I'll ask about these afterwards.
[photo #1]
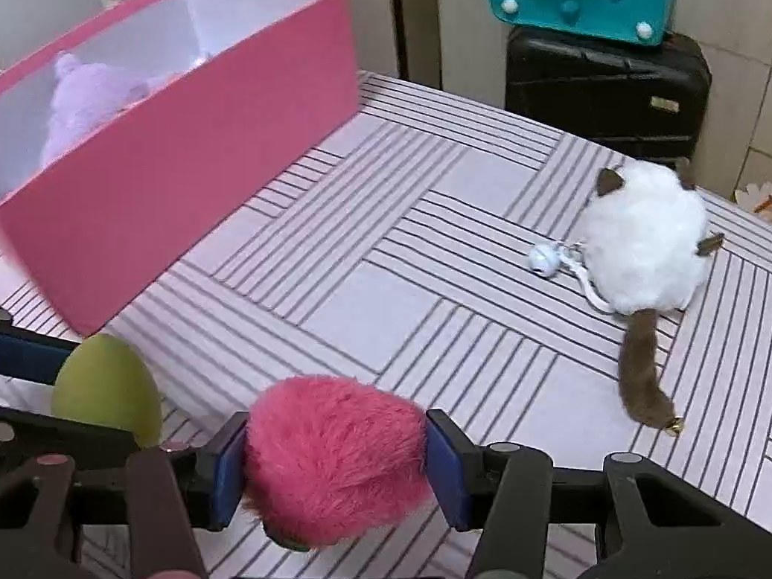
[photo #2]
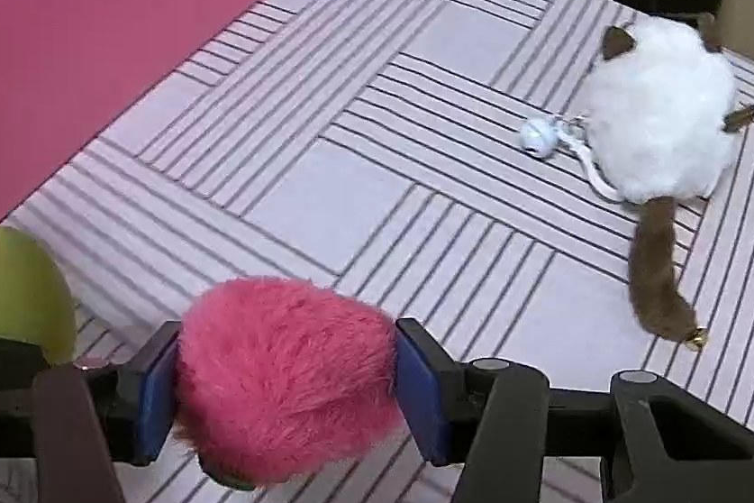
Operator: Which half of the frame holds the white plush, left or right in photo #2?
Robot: right
